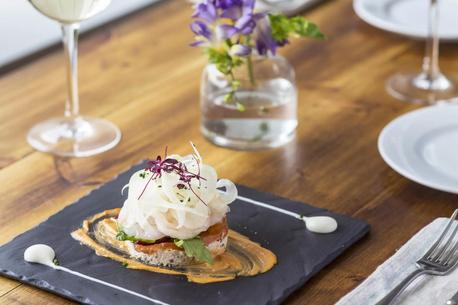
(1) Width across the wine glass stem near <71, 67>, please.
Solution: about 0.3 in
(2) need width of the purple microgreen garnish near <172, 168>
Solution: about 1.4 in
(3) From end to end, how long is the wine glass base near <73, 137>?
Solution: about 2.9 in
